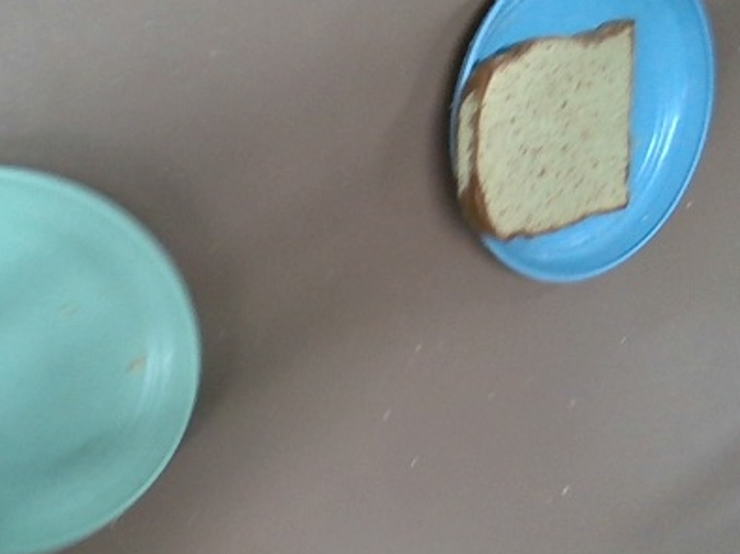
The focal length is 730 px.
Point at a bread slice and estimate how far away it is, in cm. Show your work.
Position in the image: (547, 106)
Edge pixels: (539, 233), (547, 38)
Apparent span = sqrt((547 - 539)**2 + (233 - 38)**2) = 195 px
Real span ~ 10.5 cm
Distance = focal length * real span / apparent span = 730 * 10.5 / 195 = 39.3 cm
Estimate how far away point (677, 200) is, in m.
0.475
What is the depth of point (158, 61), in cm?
35.5
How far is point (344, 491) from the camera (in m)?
0.483
